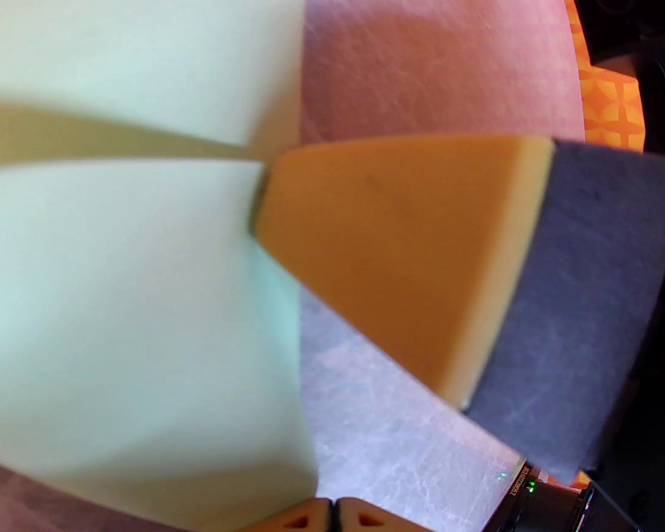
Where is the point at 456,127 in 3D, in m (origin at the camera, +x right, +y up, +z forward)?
(0.041, 0.046, 0.127)

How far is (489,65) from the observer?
0.15 metres

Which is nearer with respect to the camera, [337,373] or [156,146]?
[156,146]

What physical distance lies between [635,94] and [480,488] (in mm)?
530

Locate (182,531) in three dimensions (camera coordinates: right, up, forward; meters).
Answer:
(-0.029, -0.051, 0.064)

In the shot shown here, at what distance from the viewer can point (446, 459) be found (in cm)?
15.9

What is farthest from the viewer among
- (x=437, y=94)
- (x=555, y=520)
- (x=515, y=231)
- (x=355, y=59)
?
(x=555, y=520)

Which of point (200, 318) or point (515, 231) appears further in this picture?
point (200, 318)

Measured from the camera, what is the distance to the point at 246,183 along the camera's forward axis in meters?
0.07

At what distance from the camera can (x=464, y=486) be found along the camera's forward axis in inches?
7.46

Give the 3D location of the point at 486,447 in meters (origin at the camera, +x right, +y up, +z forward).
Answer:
(0.089, -0.101, 0.208)

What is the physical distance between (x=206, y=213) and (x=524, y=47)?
22.0 cm

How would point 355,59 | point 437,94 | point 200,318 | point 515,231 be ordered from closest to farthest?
point 515,231
point 200,318
point 355,59
point 437,94

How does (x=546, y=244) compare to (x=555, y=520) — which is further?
(x=555, y=520)

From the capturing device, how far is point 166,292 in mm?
60

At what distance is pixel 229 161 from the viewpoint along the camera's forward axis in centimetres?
6.6

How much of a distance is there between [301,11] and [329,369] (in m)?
0.08

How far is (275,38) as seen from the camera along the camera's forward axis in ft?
0.23

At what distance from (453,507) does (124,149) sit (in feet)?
0.71

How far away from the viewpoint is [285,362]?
0.08m

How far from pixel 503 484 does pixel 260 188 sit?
32.7 centimetres

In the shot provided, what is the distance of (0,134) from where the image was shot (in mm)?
37

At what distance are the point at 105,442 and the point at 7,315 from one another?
0.03 m
